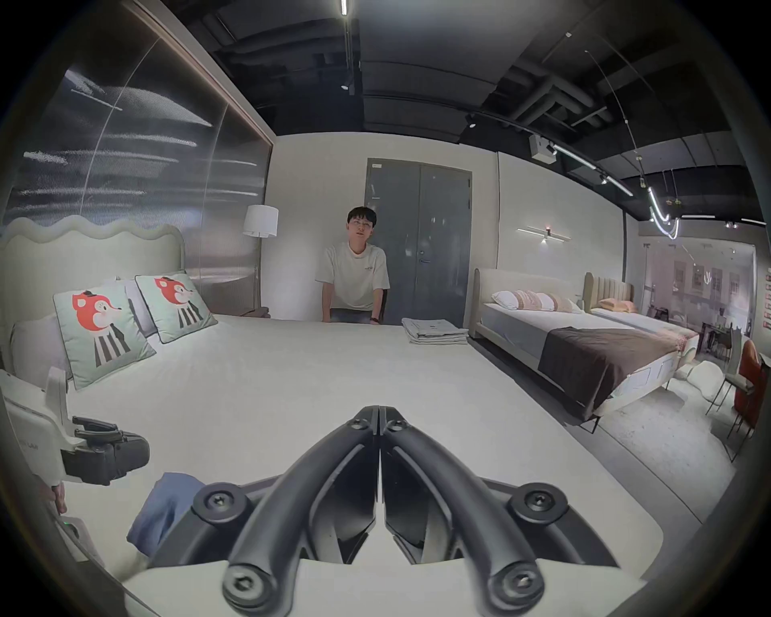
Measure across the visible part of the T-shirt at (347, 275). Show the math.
True size ≈ 47.8 cm
Endpoints: (317, 272), (388, 279)
Size in pixels = √((388 - 317)² + (279 - 272)²) = 71 px
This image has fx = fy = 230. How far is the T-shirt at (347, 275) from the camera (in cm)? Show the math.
Depth = focal length · true size / size in pixels = 230 · 47.8 / 71 = 154.8 cm
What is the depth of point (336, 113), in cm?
238.4
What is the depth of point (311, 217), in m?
2.640
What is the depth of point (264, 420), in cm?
43.3
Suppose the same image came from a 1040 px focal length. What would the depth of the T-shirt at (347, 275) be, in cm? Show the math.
Depth = focal length · true size / size in pixels = 1040 · 47.8 / 71 = 700.2 cm
